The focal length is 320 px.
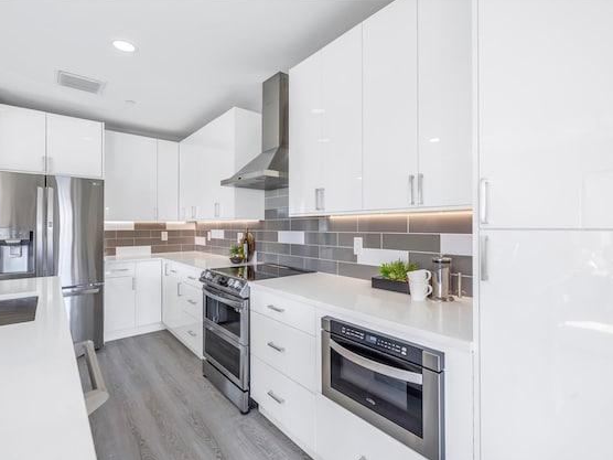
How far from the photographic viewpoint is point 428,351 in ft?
3.85

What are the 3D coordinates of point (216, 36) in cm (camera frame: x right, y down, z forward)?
(-57, -124, 208)

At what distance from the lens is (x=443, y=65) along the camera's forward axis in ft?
4.66

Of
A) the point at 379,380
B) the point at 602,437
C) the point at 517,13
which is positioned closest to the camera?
the point at 602,437

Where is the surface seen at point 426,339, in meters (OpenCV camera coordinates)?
(0.45, 0.41, 1.20)

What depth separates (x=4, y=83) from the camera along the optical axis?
2788 mm

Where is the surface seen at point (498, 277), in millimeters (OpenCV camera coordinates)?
(624, 154, 1020)

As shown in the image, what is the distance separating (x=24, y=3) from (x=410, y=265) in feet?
8.46

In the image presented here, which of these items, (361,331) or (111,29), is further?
(111,29)

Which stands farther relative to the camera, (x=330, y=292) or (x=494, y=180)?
(x=330, y=292)

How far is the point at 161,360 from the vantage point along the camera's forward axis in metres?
3.09

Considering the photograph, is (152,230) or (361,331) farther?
(152,230)

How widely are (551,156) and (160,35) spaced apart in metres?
2.25

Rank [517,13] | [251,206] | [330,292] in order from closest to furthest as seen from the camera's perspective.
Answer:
[517,13] → [330,292] → [251,206]

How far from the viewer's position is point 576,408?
2.86 ft

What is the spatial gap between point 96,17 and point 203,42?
0.59 metres

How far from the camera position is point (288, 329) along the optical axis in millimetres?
1840

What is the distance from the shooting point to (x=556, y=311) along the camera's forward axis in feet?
2.97

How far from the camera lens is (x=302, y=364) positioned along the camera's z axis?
1.74 m

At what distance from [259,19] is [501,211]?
1734 millimetres

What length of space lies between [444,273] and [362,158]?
76cm

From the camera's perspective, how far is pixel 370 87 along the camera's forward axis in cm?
173

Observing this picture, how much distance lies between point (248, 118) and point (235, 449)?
259 cm
